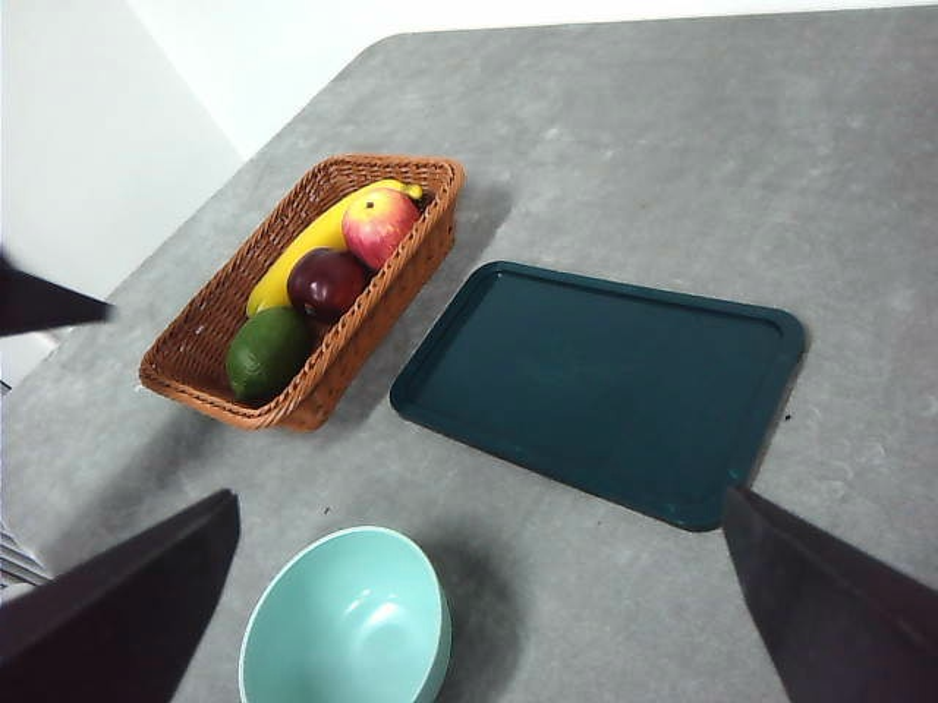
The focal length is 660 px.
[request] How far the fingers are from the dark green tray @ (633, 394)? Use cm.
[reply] approx. 33 cm
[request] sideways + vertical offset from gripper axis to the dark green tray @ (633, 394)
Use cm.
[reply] right: 10 cm / down: 11 cm
